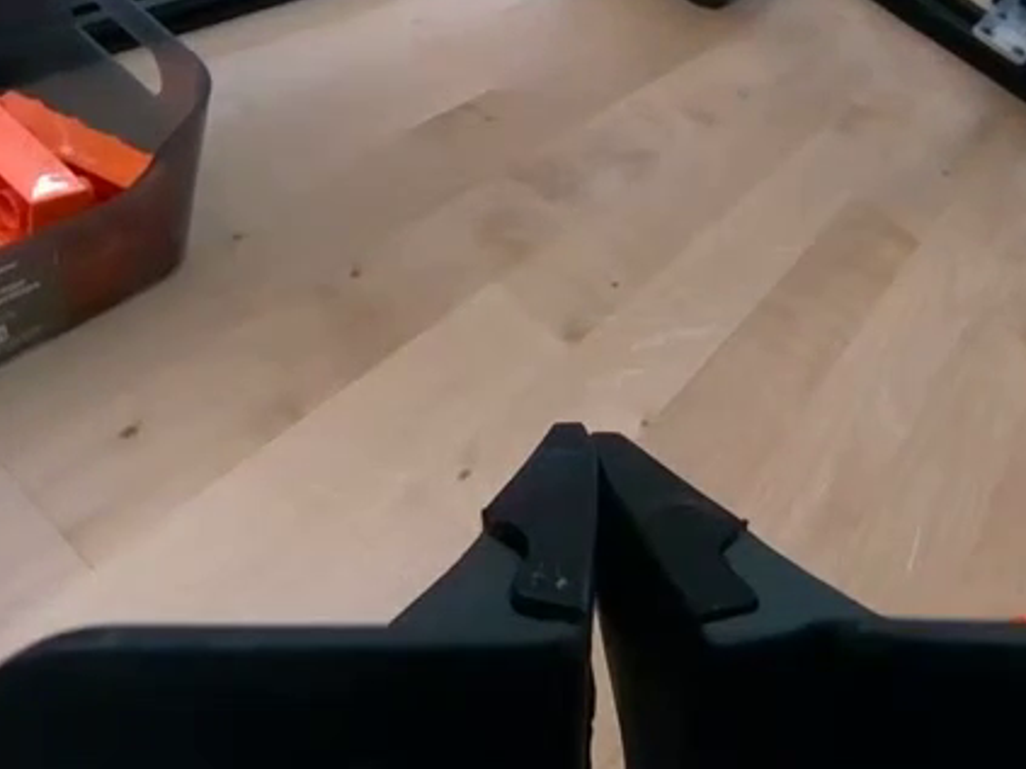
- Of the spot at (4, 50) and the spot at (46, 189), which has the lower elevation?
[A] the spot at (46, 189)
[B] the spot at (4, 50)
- B
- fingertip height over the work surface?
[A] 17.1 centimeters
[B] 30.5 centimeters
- A
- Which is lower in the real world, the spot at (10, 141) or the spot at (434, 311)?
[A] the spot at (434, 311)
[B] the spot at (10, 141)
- A
